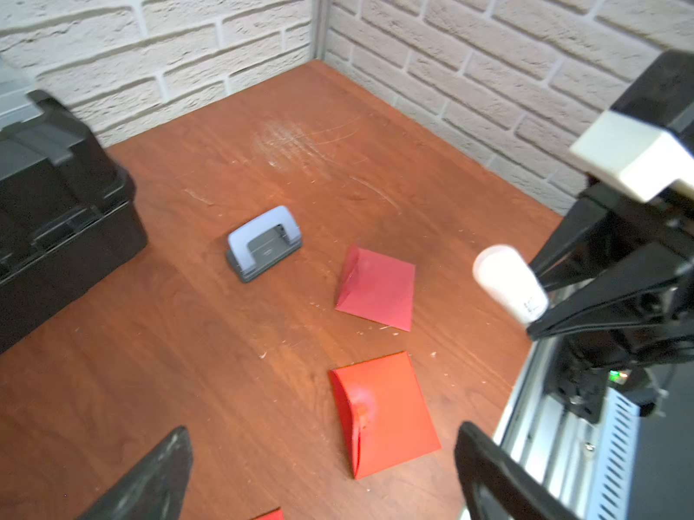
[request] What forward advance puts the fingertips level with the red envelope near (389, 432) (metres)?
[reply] ~0.16 m
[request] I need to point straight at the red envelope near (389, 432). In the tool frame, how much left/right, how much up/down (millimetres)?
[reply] 73 mm to the right and 226 mm down
